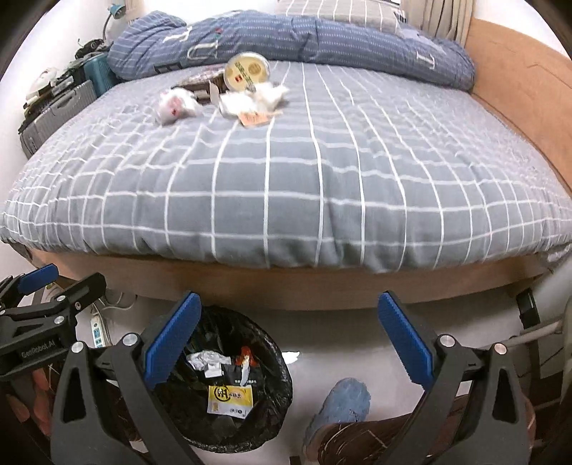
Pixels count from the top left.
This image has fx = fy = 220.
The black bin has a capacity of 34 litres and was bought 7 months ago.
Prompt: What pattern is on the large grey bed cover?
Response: A grid of white lines

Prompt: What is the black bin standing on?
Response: A pale floor

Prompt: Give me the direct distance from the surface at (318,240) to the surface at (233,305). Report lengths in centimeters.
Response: 24.7 cm

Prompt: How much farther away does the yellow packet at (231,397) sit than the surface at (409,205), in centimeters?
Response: 19.7 cm

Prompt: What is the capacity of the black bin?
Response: The black bin has a capacity of 34 litres.

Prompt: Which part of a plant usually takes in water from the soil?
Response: The roots

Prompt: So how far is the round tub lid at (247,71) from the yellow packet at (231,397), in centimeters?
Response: 68.5 cm

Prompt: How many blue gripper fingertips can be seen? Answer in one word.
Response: Four

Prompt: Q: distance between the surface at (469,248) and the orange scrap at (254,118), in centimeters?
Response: 32.0 cm

